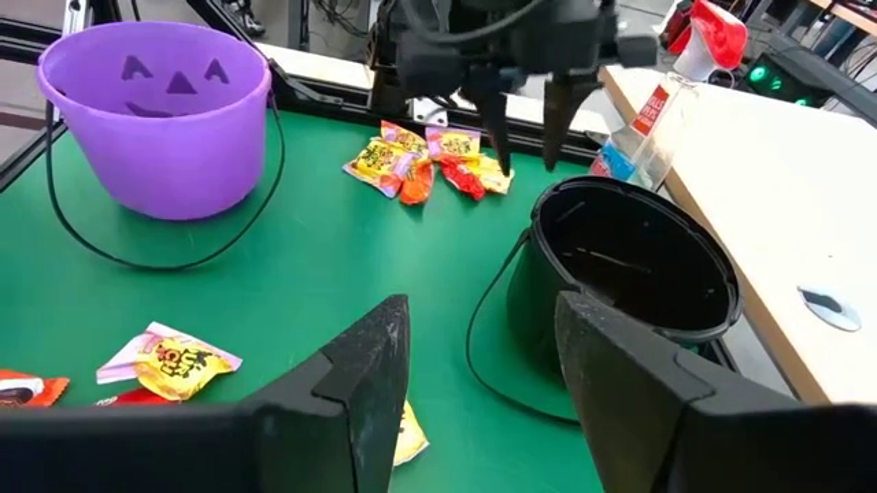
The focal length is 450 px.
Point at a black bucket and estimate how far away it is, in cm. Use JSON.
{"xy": [617, 245], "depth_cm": 45.8}
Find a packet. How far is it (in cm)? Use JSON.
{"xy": [29, 390], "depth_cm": 29.1}
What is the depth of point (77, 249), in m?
0.39
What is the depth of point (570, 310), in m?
0.09
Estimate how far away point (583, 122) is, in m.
0.77
